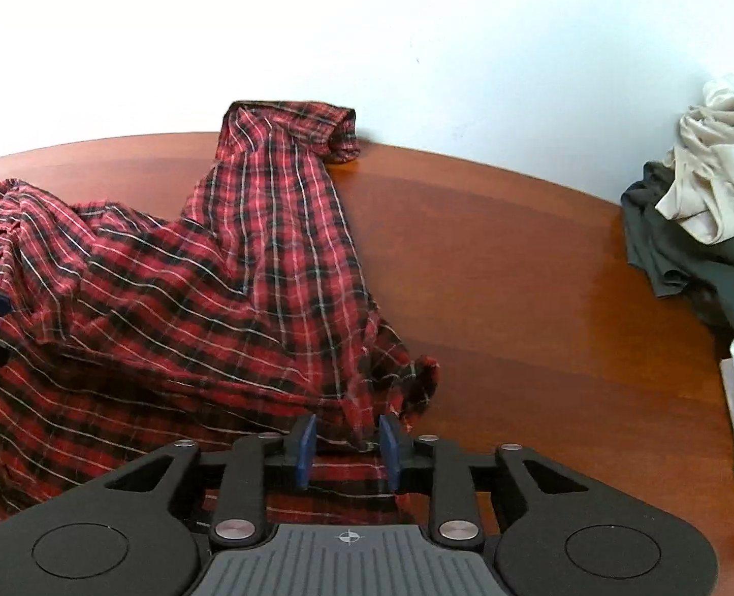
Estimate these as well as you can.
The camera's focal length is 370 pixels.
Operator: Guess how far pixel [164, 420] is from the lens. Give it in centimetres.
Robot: 19.6 centimeters.
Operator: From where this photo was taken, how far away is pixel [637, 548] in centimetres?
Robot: 4.1 centimeters.
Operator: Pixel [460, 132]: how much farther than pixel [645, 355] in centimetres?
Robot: 15.0 centimeters.
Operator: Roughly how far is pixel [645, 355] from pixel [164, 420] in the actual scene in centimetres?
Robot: 38.9 centimeters.
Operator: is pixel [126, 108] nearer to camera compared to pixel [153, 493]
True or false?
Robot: False.
